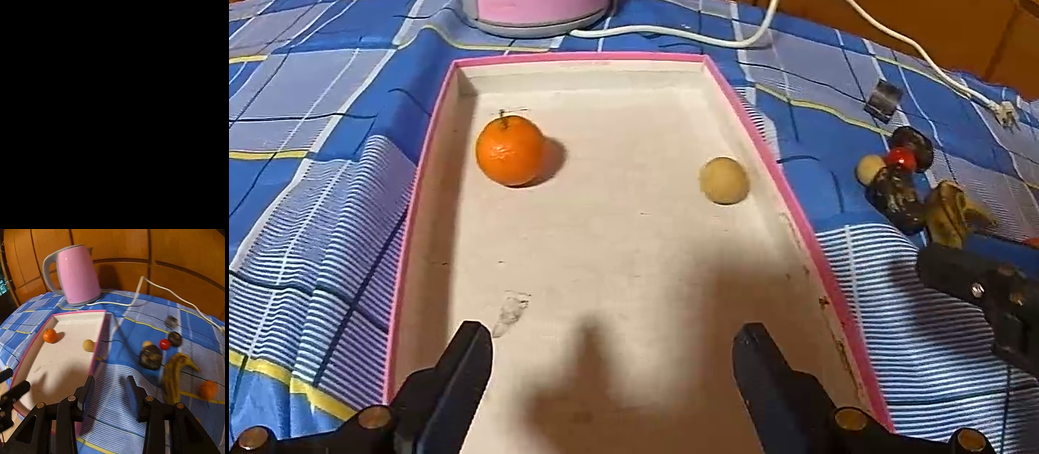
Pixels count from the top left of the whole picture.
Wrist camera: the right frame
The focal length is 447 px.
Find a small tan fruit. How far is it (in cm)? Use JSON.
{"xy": [724, 181], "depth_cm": 24.9}
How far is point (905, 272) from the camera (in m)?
0.205
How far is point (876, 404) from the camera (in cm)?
14.4
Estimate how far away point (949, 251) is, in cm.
13.8
